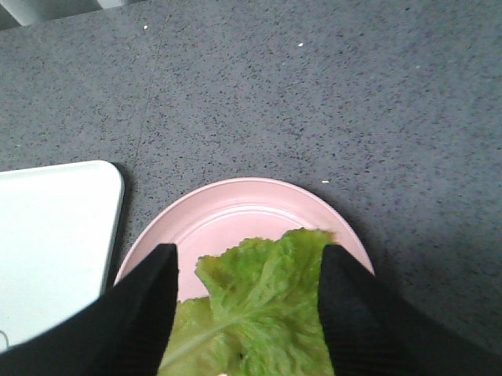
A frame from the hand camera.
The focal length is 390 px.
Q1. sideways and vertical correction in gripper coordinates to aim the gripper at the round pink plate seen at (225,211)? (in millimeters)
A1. Left: 17 millimeters, down: 70 millimeters.

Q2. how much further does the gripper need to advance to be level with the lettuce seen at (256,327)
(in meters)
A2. 0.102 meters.

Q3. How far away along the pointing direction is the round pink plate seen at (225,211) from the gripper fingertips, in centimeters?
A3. 18.2 centimeters.

